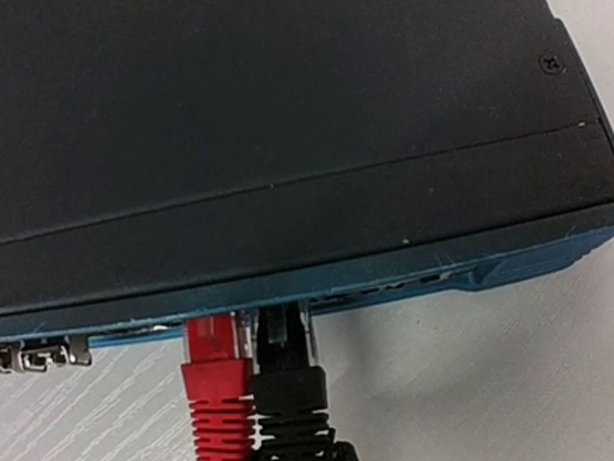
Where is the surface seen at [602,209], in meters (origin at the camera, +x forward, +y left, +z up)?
(0.083, -0.053, 0.003)

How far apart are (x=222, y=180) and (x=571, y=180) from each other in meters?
0.06

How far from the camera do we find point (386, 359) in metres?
0.12

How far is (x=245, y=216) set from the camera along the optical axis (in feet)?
0.30

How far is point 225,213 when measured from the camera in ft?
0.30

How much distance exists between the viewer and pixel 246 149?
96 millimetres

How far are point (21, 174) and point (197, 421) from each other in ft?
0.22

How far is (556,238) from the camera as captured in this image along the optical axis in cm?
8.3

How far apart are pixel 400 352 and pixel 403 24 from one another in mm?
76

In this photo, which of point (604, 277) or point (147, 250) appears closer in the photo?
point (147, 250)

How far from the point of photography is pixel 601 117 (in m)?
0.09

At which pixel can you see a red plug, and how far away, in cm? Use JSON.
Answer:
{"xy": [213, 376], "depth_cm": 9.7}

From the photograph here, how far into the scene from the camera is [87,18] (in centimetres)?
11.4

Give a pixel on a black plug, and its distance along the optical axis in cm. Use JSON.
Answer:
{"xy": [288, 365], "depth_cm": 9.5}

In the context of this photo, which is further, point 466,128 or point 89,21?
point 89,21

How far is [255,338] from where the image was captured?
0.324 ft

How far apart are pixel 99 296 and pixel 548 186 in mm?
85

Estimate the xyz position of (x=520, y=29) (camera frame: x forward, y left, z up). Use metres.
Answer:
(0.095, -0.045, 0.041)
